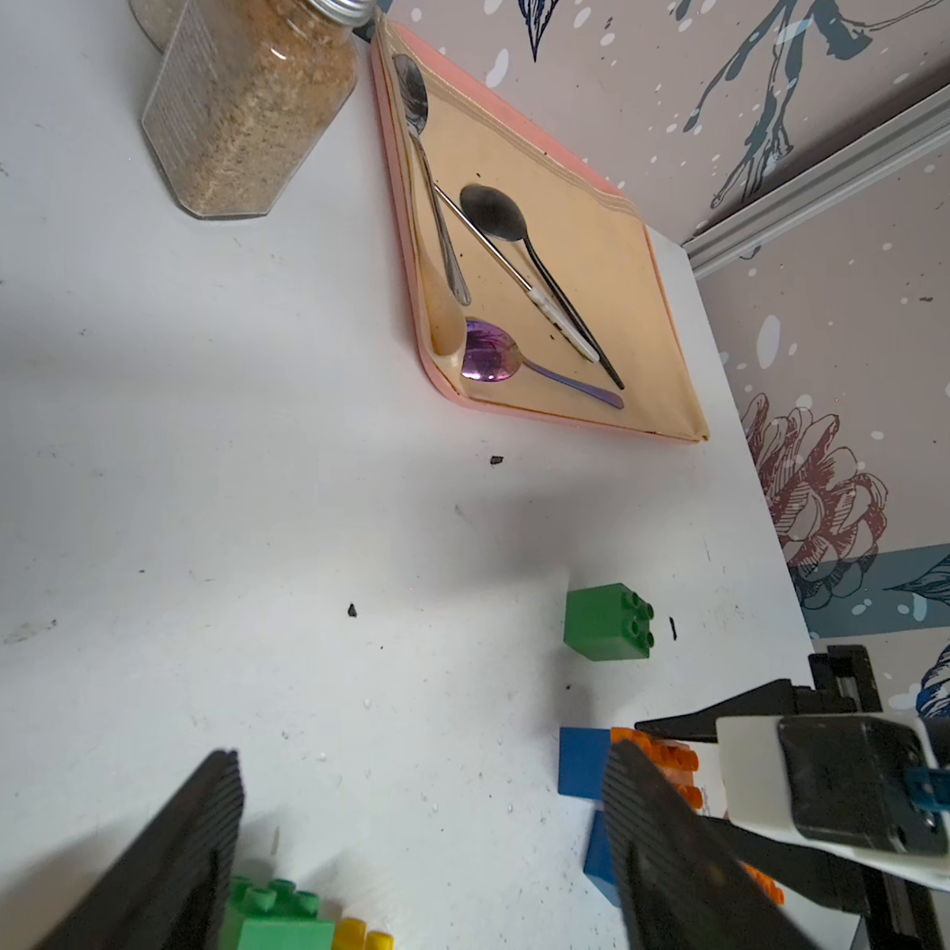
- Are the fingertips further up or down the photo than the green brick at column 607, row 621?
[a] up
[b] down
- [b]
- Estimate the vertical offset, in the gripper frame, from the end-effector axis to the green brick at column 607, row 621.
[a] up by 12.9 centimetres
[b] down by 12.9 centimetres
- [b]
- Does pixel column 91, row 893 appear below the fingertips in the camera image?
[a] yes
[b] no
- [a]
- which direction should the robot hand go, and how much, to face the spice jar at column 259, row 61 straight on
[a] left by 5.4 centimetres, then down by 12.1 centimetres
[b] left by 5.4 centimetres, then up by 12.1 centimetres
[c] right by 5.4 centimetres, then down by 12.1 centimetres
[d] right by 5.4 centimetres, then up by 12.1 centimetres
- [b]
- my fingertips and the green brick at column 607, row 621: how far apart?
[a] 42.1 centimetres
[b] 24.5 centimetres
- [b]
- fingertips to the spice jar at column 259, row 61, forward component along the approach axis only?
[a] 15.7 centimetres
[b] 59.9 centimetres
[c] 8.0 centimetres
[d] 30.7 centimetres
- [a]
